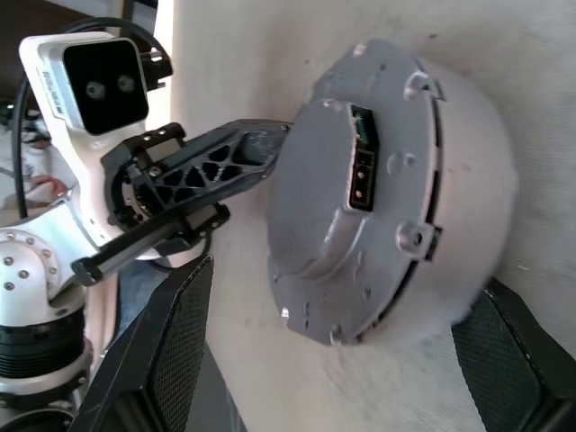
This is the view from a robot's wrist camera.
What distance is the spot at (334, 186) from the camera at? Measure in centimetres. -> ~8.9 cm.
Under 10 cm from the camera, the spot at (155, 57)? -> No.
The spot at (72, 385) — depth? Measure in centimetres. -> ~24.2 cm.
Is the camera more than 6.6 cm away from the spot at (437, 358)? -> Yes.
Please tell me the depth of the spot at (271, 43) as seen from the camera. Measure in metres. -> ~0.217 m.
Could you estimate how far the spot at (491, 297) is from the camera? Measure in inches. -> ~3.0 in.
